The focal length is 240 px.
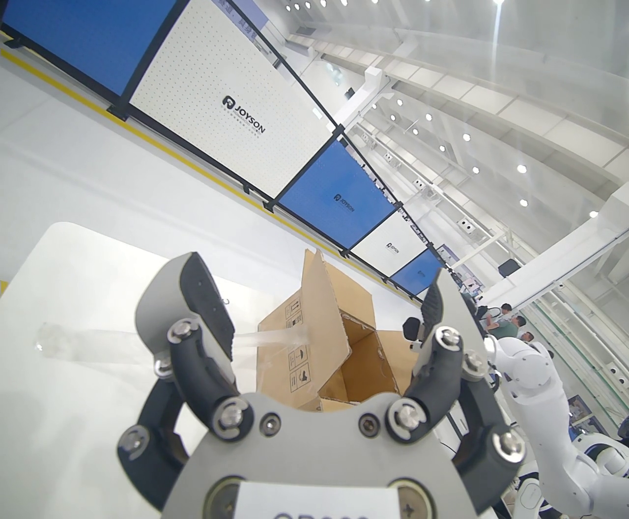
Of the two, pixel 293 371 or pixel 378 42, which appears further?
pixel 378 42

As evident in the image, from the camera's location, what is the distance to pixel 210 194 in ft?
6.448

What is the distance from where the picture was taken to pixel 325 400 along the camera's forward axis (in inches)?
14.30

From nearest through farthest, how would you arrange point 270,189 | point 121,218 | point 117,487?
point 117,487 < point 121,218 < point 270,189

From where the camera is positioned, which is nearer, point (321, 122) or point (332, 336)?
point (332, 336)

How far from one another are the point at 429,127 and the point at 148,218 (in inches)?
408.26

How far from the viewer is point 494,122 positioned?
23.838 ft

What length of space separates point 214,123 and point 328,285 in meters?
2.195

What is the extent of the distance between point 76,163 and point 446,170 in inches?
416.30

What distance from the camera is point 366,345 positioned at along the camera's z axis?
2.234 ft

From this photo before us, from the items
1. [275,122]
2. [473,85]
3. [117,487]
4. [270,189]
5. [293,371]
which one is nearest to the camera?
[117,487]

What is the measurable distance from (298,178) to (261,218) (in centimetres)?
61.9

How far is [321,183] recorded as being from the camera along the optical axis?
8.825 ft

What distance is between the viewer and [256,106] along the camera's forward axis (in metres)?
1.966

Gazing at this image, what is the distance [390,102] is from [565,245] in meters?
7.781

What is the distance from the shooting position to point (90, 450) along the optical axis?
0.822 feet

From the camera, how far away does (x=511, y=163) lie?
24.480 feet

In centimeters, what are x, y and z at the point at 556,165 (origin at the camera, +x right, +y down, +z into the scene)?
(714.4, -288.0, 654.3)

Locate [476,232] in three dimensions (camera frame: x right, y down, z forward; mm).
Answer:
(5578, -985, 8240)

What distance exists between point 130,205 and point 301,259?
60.86 inches

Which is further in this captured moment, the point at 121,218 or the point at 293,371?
the point at 121,218

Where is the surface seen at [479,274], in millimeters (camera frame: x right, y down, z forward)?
(5395, 498, 7818)

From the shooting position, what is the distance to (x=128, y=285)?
0.411 metres
